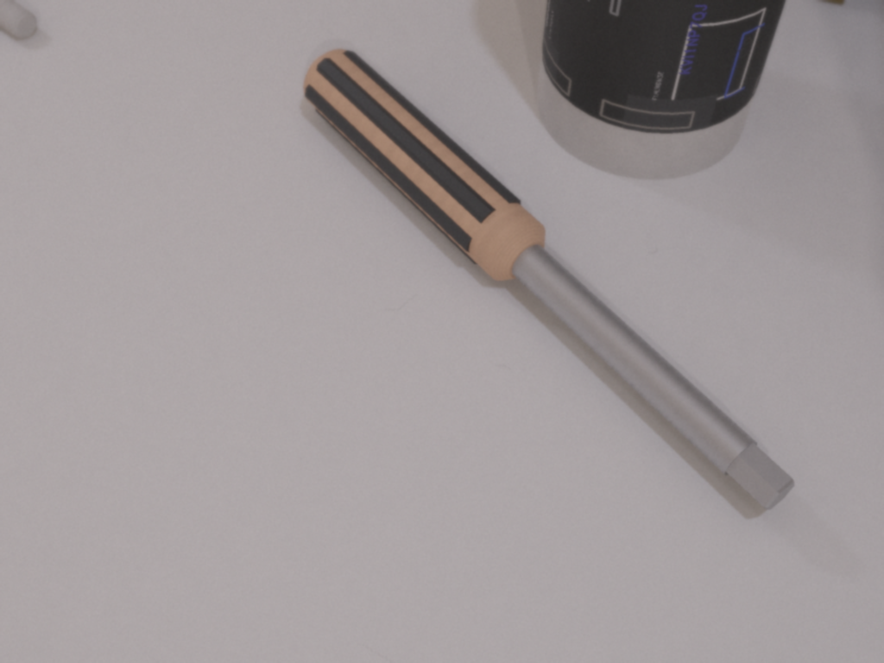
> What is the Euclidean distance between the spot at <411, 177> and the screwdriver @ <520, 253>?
approx. 32 mm
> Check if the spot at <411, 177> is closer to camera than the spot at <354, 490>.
no
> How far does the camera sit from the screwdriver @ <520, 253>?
approx. 225 mm
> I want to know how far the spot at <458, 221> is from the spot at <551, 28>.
approx. 53 mm
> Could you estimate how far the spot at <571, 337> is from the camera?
approx. 228 mm
